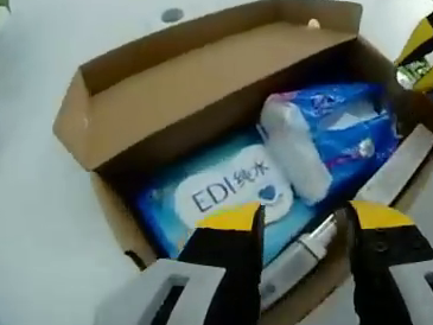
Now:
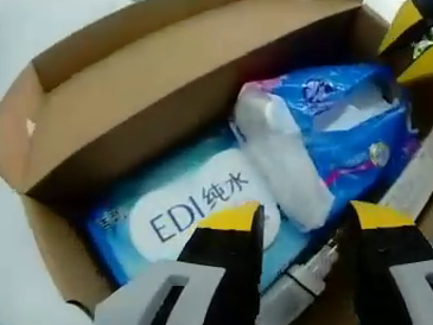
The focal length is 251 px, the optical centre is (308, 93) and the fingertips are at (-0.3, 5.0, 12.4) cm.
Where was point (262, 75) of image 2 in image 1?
[282, 89]
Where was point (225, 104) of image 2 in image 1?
[253, 110]
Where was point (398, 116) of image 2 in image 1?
[382, 122]
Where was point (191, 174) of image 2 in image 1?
[225, 162]
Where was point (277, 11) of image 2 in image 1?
[290, 39]
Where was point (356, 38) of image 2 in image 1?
[352, 63]
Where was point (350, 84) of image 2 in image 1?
[346, 97]
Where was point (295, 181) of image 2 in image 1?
[305, 167]
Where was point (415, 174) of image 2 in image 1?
[396, 164]
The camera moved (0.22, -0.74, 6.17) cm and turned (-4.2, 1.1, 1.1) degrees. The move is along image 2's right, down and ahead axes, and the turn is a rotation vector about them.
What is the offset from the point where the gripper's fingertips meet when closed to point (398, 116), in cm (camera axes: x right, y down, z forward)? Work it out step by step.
Same point in image 1: (382, 122)
Lens distortion: small
Without the rotation = (382, 122) rotated by (4.2, -1.1, -1.1) degrees = (377, 102)
Shift in x = 377 - 398 = -21 px
Pixels from centre = 377 - 308 = 69 px
Depth = (focal length * move right - pixels from centre * move ahead) / shift = (251 * 0.22 - 69 * 6.17) / (-21) = (55.22 - 425.73) / (-21) = -370.51 / (-21) = 17.6 cm
Right of the camera ≈ 6.6 cm
Down from the camera ≈ 1.7 cm
From the fingertips = (right, down, depth) - fingertips = (6.6, 1.7, 17.6) - (-0.3, 5.0, 12.4) = (6.9, -3.3, 5.2) cm
Would closing now pinch that exact spot? no
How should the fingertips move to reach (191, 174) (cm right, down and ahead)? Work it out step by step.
Same point in image 1: (225, 162)
Lens distortion: too large to triangulate
Depth by eye ≈ 14.9 cm
Right of the camera ≈ -7.8 cm
Down from the camera ≈ 5.5 cm
From the fingertips = (right, down, depth) - fingertips = (-7.8, 5.5, 14.9) - (-0.3, 5.0, 12.4) = (-7.5, 0.5, 2.5) cm
Would closing now pinch that exact spot? no
